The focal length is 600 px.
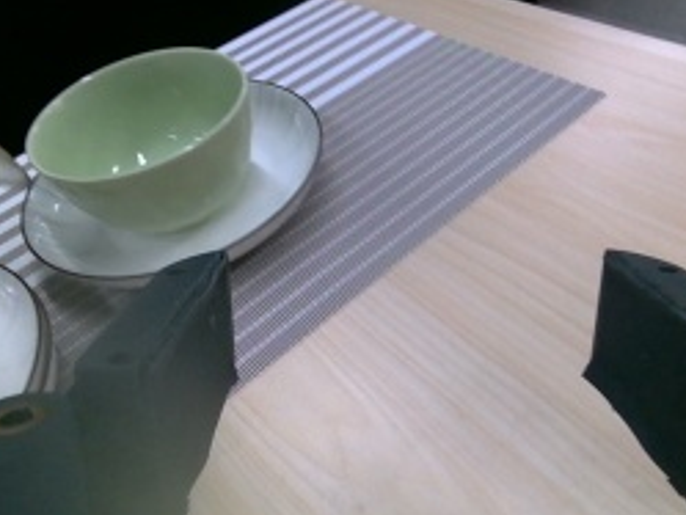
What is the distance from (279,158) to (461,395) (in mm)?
192

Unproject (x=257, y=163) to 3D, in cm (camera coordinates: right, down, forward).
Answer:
(-5.3, -5.9, 37.9)

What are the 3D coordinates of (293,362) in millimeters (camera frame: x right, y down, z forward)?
(-23, 49, 283)

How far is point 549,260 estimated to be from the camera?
0.967 ft

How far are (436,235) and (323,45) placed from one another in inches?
9.66

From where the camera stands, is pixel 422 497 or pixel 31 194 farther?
pixel 31 194

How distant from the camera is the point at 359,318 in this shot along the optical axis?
0.964 feet

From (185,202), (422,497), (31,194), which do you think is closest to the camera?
(422,497)

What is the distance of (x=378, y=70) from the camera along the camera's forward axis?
1.474ft

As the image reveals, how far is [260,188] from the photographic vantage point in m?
0.366

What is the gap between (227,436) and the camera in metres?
0.263

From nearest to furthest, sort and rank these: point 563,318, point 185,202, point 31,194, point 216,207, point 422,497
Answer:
point 422,497, point 563,318, point 185,202, point 216,207, point 31,194

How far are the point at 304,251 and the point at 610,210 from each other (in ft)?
0.540

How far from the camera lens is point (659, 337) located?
0.261 ft

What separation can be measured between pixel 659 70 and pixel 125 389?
0.419 meters

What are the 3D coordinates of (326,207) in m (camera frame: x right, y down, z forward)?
(-0.009, -0.029, 0.353)

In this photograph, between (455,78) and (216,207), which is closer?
(216,207)

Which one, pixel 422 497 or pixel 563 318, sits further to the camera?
pixel 563 318

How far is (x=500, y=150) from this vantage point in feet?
1.180

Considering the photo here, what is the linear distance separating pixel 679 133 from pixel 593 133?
0.047 metres

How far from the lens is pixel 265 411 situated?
0.268 metres

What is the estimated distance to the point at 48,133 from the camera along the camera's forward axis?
1.111ft

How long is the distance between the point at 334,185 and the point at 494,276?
0.120 metres
